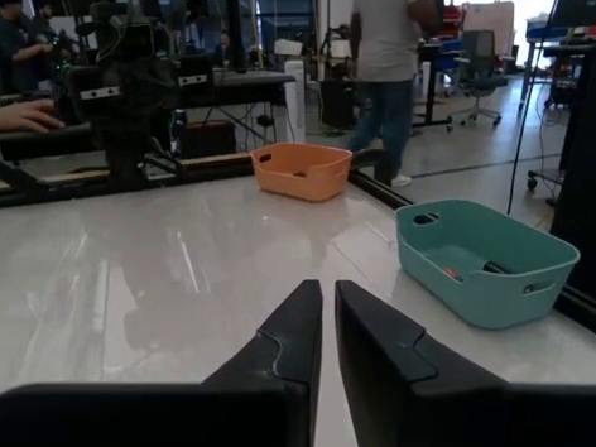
**Question:** depth check: the spot at pixel column 527, row 212 vs the spot at pixel column 293, row 220, which is farther
**Answer:** The spot at pixel column 527, row 212

**Question:** Where along the depth axis is the spot at pixel column 515, row 28, counting from the camera in feet?
**Answer:** Approximately 17.3 feet

**Question:** Which one is closer up, the spot at pixel column 23, row 340 or the spot at pixel column 320, row 187?
**Answer:** The spot at pixel column 23, row 340

**Question:** What's the depth of the spot at pixel column 484, row 46 in this frame in feet?
**Answer:** Approximately 16.1 feet

